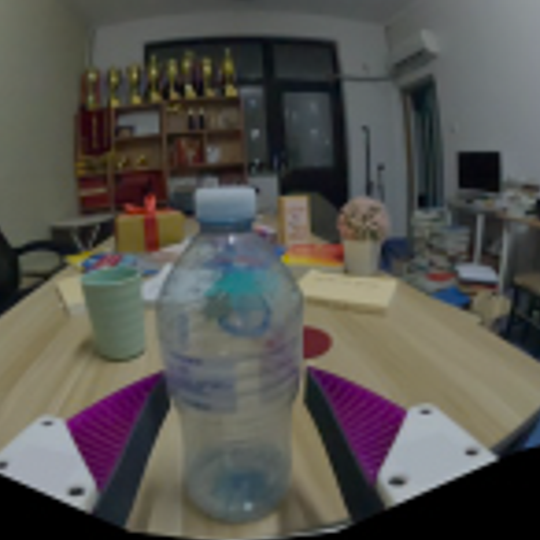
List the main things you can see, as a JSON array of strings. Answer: ["plastic bottle", "green cup", "gift box with red ribbon", "pink flowers in a white pot", "wooden table", "trophies", "shelves", "monitor", "air conditioner", "gripper fingers"]
Which object has the greater depth, the green cup at (116, 312) or the shelf at (171, 127)? Answer: shelf
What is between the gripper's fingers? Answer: a clear plastic bottle
Any idea how far the tabletop at (412, 338) is from the shelf at (171, 127) in millimetres? Answer: 3364
Could you check if the tabletop at (412, 338) is closer to the camera than 600 mm? Answer: yep
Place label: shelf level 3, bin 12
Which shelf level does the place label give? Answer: level 3
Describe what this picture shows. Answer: A gripper with purple ribbed fingers is around a clear plastic bottle at a wooden table, with a green cup, a gift box and flowers nearby and a shelf topped with trophies in the background.
